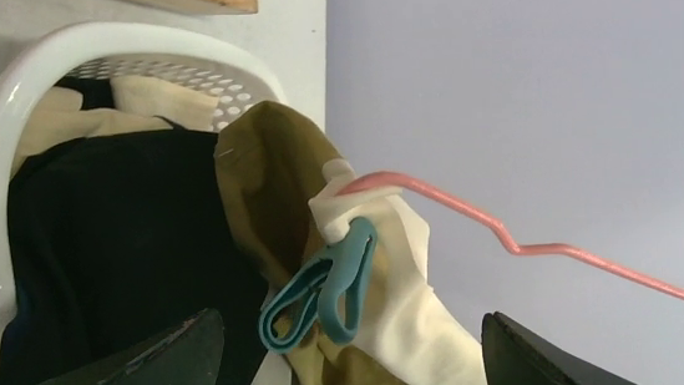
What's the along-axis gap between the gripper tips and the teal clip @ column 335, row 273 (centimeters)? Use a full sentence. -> The fingertips would draw even with the teal clip @ column 335, row 273 after a forward move of 1.4 centimeters.
